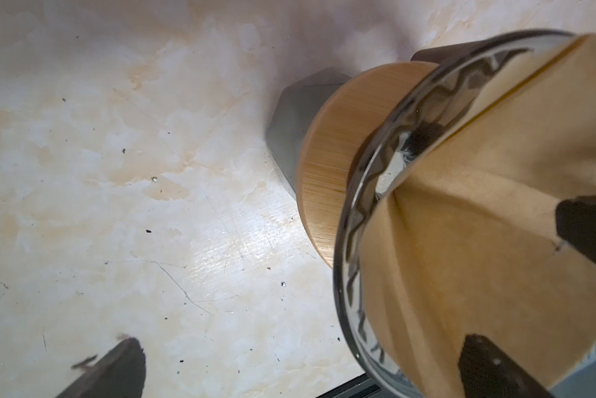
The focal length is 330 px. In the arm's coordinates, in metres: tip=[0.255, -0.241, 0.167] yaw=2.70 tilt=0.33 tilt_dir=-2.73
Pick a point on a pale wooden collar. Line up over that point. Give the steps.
Pale wooden collar: pixel (326, 166)
Where the gripper would land: (249, 195)
Gap right in the picture ≈ 0.025 m
Gap up in the picture ≈ 0.042 m
Picture right, in the arm's axes = (cos(yaw), sin(yaw)) = (cos(2.70), sin(2.70)) = (-0.904, 0.427)
Picture up, in the arm's axes = (-sin(yaw), cos(yaw)) = (-0.427, -0.904)
Move = gap right × picture right + gap up × picture up = 0.025 × (-0.904, 0.427) + 0.042 × (-0.427, -0.904) = (-0.041, -0.027) m
Target = tip + move = (0.255, -0.241) + (-0.041, -0.027) = (0.214, -0.268) m
Length of the move = √((-0.041)² + (-0.027)²) = 0.049 m
Already lined up (within 0.02 m)? 0.049 ≥ 0.02, so no
